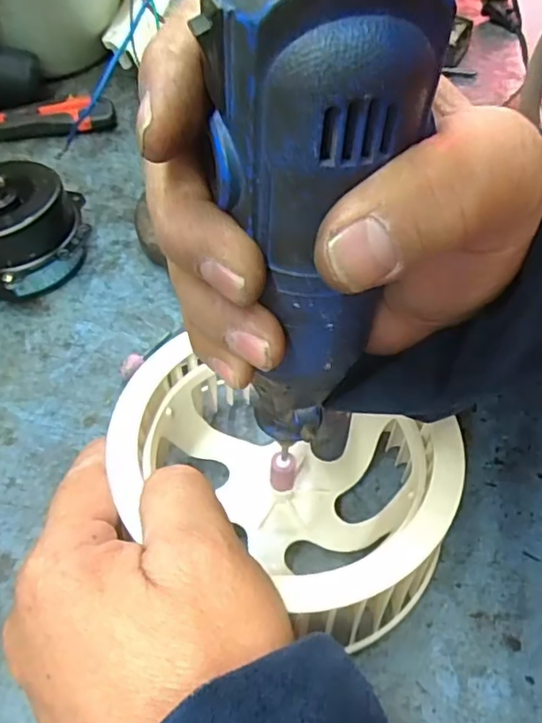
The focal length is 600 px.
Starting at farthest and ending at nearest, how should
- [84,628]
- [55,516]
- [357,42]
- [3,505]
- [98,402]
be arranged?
1. [98,402]
2. [3,505]
3. [55,516]
4. [84,628]
5. [357,42]

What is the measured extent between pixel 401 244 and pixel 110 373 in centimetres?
25.2

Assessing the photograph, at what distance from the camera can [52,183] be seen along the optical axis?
15.06 inches

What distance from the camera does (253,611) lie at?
0.572ft

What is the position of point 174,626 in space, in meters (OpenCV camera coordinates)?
(-0.027, 0.073, 0.165)

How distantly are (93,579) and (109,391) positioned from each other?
0.176 m

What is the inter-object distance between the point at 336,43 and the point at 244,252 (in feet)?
0.162

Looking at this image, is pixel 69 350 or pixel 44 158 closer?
pixel 69 350

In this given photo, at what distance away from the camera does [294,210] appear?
0.138 m

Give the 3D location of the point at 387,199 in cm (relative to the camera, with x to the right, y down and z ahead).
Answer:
(2.5, -3.4, 12.7)

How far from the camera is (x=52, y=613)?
17.2 cm

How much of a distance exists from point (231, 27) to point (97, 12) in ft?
1.795

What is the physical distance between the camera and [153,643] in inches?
6.43

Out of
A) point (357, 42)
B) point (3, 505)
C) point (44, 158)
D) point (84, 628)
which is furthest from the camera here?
point (44, 158)

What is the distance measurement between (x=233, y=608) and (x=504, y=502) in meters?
0.165

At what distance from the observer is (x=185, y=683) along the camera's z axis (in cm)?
16.0

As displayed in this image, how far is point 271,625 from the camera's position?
176 millimetres

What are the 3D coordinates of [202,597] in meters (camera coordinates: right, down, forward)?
(-0.020, 0.067, 0.170)

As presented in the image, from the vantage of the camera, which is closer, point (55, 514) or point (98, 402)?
point (55, 514)

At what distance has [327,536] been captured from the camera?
0.264 m

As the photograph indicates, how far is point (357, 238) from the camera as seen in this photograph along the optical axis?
0.128 meters

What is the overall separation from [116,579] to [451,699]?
5.75 inches

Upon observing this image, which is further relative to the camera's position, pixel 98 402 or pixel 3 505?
pixel 98 402
